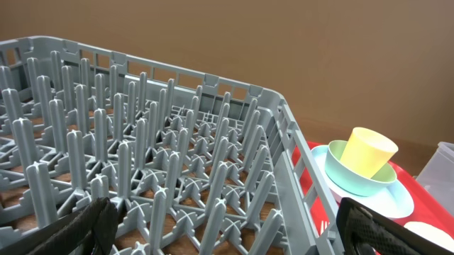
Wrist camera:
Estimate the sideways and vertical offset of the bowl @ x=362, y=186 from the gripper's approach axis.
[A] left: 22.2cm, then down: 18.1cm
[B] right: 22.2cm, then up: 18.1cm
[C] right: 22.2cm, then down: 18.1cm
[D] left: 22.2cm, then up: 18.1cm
C

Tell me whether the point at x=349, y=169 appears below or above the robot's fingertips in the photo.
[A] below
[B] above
B

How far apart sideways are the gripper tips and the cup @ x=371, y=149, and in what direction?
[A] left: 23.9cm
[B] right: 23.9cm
B

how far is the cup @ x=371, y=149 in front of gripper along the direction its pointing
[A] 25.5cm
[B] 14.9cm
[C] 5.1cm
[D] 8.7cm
A

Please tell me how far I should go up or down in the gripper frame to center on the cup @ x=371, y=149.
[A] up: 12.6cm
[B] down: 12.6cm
B

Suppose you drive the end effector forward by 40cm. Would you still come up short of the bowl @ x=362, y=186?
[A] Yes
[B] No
B

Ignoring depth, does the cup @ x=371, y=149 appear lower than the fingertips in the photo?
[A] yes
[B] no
B

